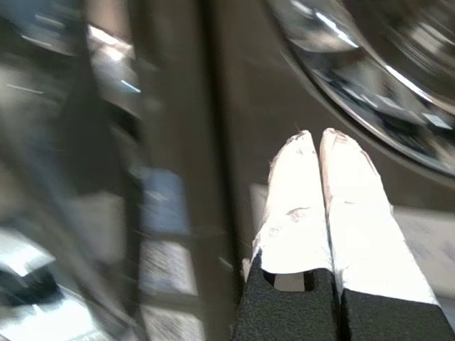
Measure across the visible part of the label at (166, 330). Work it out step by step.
Physical size ≈ 10.3 cm
Edge pixels: (145, 327), (205, 337)
Apparent size = sqrt((205 - 145)^2 + (337 - 327)^2) = 61 px
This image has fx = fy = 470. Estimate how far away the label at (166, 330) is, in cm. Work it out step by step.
Distance from the camera = focal length * physical size / apparent size = 470 * 10.3 / 61 = 79.4 cm
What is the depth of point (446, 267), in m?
0.48
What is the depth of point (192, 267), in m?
0.68
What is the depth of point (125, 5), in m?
0.53
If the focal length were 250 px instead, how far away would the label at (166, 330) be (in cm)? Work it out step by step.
Distance from the camera = focal length * physical size / apparent size = 250 * 10.3 / 61 = 42.2 cm
